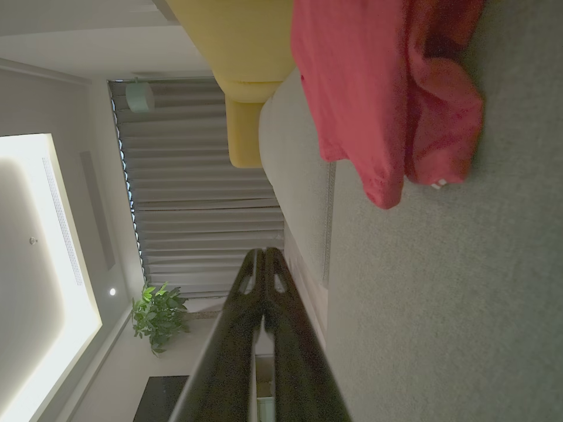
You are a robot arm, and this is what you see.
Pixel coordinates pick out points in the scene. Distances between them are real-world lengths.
line length point (122, 80) to point (322, 53) ... 376 centimetres
camera-to-point (122, 80) distance ... 320 centimetres
point (43, 254) distance from viewpoint ... 256 centimetres
closer to viewer point (32, 104) vs point (322, 53) ... point (322, 53)
